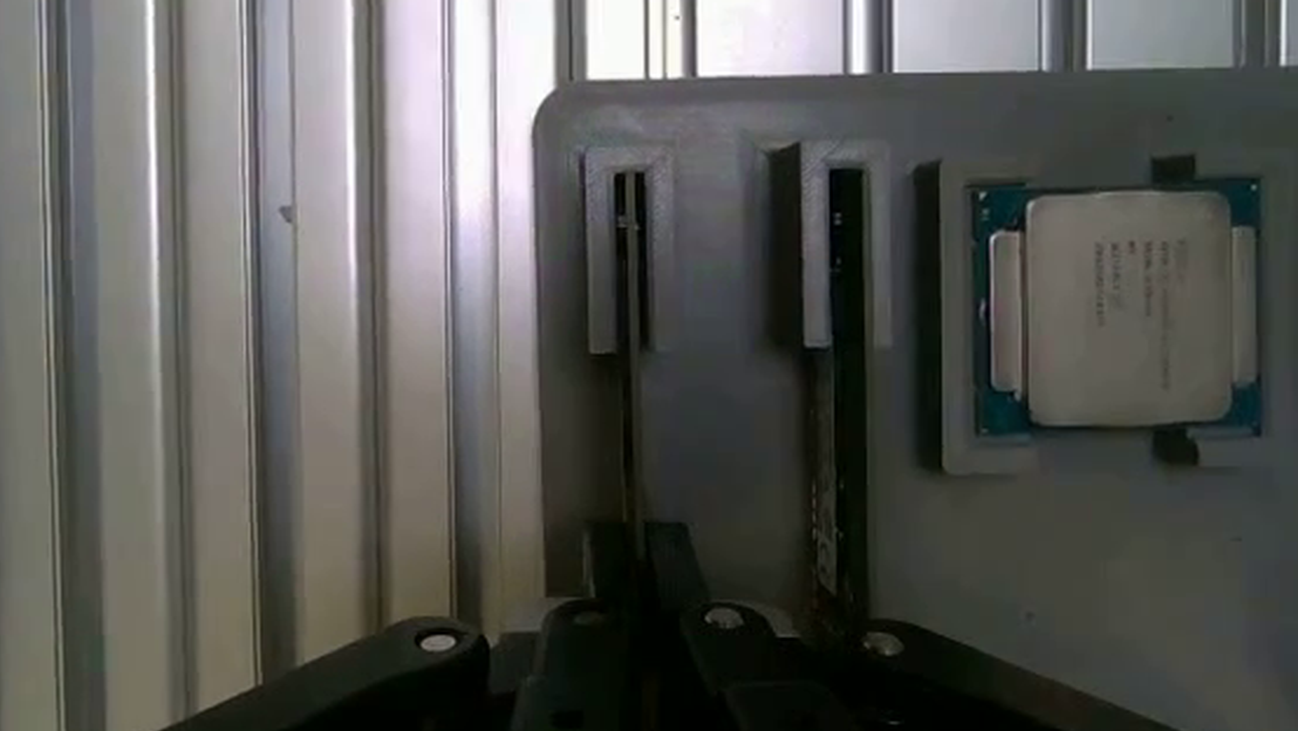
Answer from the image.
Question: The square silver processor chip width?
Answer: 0.037m

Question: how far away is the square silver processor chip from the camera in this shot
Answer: 0.163m

